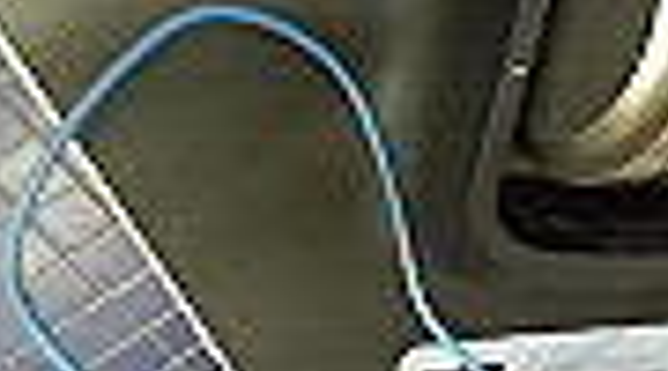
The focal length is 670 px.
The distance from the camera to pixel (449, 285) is 27.6cm.
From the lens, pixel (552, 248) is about 26.0cm away.
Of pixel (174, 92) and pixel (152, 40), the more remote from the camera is pixel (174, 92).
